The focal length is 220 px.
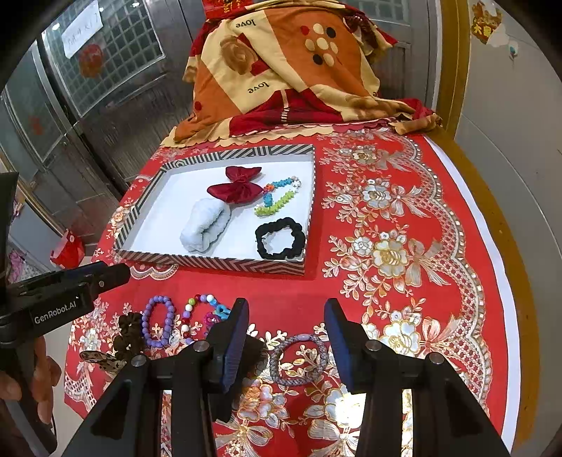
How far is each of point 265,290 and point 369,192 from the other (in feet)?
0.71

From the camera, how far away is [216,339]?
0.272 ft

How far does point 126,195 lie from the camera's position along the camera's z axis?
42.3 centimetres

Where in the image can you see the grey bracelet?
[299,359]

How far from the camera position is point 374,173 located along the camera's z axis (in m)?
0.33

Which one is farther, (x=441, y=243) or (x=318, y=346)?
(x=441, y=243)

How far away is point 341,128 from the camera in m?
0.43

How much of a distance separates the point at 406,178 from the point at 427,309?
227 mm

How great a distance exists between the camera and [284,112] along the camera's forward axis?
463 mm

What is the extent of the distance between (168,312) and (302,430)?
0.705 ft

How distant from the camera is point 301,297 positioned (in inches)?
9.51

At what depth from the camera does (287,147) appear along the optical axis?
35.0 centimetres

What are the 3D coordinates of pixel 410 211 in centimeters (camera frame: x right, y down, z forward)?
(18.9, -5.6, 27.9)

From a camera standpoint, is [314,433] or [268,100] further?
[268,100]

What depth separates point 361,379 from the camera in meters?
0.06

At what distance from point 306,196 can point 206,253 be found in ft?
0.56

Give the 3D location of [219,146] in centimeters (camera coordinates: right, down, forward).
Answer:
(-15.5, -24.8, 46.4)

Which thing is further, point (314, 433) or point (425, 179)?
point (425, 179)
